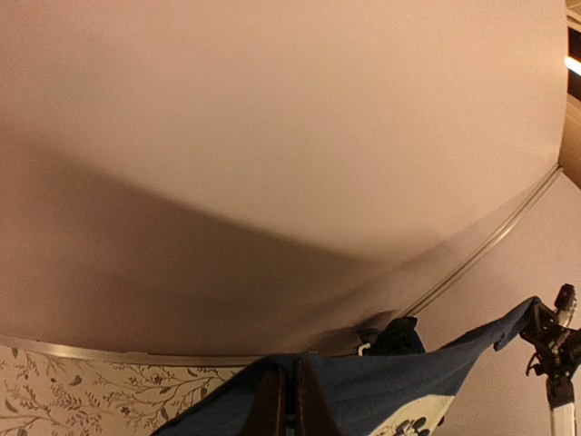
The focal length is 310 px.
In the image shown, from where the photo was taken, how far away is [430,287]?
90.3cm

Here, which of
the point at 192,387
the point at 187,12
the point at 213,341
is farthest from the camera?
the point at 213,341

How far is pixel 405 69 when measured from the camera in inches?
11.87

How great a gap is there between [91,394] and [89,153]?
38.1 centimetres

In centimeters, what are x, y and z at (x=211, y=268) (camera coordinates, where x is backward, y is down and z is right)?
(-40.5, 7.3, -10.2)

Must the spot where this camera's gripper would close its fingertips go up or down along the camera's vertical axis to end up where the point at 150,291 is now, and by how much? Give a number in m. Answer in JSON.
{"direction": "down", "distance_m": 0.053}

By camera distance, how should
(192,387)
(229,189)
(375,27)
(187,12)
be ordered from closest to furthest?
(187,12) < (375,27) < (229,189) < (192,387)

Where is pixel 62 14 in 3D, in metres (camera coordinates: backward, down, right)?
(-0.147, -0.142, -0.161)

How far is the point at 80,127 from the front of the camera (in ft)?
0.70

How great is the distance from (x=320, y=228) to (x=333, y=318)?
14.24 inches

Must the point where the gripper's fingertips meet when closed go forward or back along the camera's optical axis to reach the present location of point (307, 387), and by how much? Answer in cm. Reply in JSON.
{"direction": "back", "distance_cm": 2.0}

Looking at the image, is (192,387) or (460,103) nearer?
(460,103)

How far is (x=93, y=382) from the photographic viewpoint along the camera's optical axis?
0.38 meters

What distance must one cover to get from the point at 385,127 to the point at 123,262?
0.35 m

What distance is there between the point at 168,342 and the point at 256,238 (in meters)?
0.28

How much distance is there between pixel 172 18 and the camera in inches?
7.44

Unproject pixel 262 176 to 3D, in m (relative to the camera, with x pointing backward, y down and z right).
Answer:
(-0.332, -0.040, -0.027)

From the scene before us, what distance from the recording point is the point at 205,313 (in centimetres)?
47.6

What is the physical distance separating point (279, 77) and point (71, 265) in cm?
31.0

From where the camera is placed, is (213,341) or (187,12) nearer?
(187,12)

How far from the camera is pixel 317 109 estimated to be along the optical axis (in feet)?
0.98

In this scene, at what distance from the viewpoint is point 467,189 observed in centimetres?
54.8

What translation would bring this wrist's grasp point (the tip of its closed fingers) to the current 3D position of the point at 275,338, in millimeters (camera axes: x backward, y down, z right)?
(-562, 226, -28)

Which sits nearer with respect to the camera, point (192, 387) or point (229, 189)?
point (229, 189)

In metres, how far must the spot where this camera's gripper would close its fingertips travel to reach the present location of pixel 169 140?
0.23

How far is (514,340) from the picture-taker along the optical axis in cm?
70.8

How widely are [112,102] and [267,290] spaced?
14.74 inches
